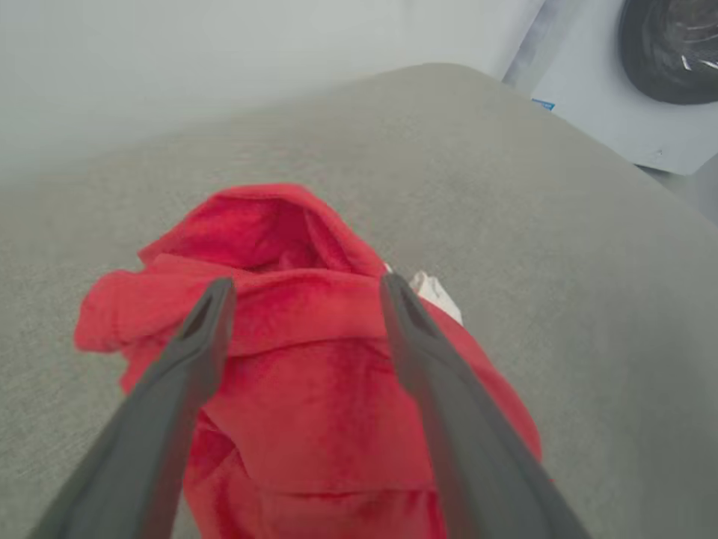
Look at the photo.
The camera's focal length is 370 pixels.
From the camera's viewpoint, the closer of the garment at x=313, y=390 and the white appliance at x=657, y=90 is the garment.
In this image, the depth of the spot at pixel x=24, y=122 is roughly 349 millimetres.
Between the spot at pixel x=114, y=324 and the spot at pixel x=182, y=149, the nearer to the camera turns out to be the spot at pixel x=114, y=324.
The range from the camera to the spot at pixel x=244, y=159 is 313 millimetres.
The distance between the lens and the spot at pixel x=641, y=231 is 372 millimetres.
As the crow flies, the white appliance at x=657, y=90 to the garment at x=313, y=390 is 1133 millimetres.
The spot at pixel x=502, y=231 sits 318 millimetres from the camera.
